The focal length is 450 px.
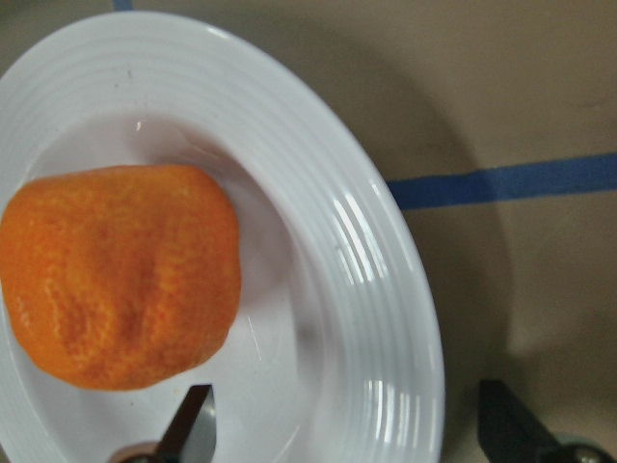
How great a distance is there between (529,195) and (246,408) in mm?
134

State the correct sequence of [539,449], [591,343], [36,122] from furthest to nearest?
1. [36,122]
2. [591,343]
3. [539,449]

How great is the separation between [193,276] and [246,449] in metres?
0.095

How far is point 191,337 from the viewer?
12.7 centimetres

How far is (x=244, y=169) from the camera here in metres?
0.147

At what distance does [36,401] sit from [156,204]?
146 mm

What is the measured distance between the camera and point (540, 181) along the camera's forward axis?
0.129m

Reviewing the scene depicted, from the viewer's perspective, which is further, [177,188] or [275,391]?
[275,391]

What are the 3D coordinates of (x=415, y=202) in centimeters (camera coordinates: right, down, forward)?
(3.4, -1.0, 14.5)

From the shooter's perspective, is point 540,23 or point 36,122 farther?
point 36,122

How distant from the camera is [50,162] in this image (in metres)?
0.181

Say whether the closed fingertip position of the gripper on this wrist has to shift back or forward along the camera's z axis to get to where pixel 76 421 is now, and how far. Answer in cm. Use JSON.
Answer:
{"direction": "forward", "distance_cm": 4.7}

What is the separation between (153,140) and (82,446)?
0.146m

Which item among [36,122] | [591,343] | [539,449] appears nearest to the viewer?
[539,449]

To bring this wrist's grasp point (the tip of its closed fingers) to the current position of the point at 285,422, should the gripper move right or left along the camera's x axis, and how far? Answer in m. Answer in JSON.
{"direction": "left", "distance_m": 0.021}

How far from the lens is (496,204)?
0.444 ft

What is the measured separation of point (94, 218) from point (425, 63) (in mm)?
106

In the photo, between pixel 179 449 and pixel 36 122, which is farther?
pixel 36 122

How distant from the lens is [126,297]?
0.117 meters

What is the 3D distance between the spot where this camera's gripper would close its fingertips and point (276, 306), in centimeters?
4.0

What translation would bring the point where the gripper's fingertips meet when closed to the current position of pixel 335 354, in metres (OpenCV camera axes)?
(-0.004, -0.017, -0.013)

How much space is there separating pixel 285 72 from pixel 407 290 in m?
0.068

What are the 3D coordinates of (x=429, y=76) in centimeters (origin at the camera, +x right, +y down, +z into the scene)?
(3.6, -4.7, 13.7)

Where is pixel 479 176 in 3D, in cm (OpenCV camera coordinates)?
(5.1, -1.7, 13.6)

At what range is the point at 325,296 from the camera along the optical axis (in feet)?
0.467

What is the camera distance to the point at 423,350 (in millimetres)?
124

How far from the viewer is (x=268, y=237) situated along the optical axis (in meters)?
0.163
